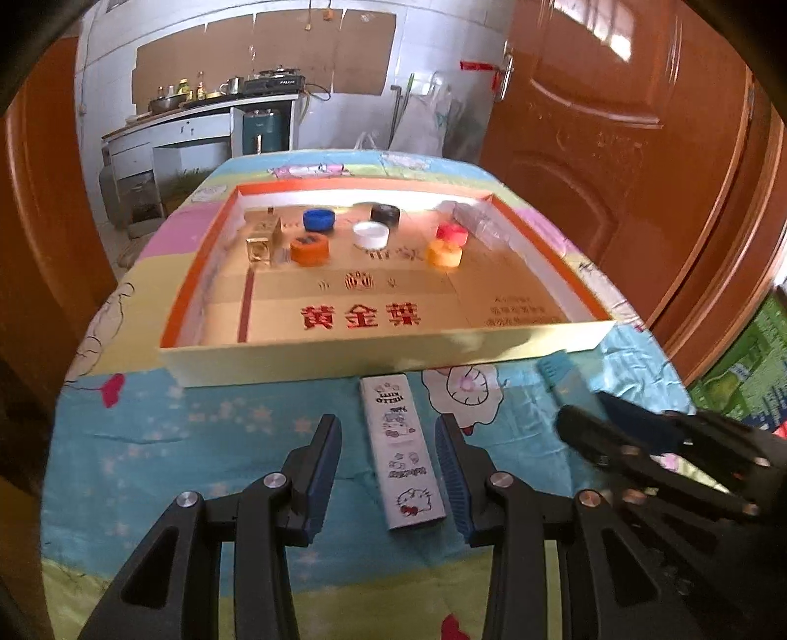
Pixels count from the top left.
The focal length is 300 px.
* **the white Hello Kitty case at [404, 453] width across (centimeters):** 2.5
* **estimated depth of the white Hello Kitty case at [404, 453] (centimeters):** 13.0
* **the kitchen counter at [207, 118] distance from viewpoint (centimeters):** 98.3
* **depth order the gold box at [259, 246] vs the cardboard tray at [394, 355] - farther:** gold box
